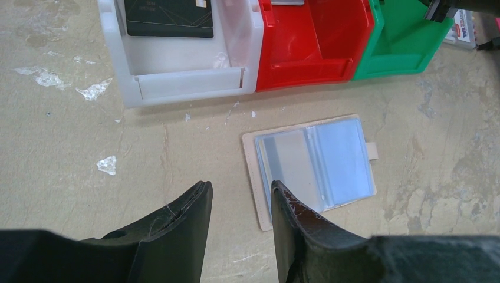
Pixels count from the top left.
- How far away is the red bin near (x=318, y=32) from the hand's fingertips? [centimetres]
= 24.9
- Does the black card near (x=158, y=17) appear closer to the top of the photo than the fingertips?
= yes
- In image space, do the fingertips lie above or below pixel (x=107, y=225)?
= above
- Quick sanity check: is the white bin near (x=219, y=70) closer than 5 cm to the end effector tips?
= no
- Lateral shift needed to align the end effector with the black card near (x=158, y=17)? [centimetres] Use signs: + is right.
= -8.8
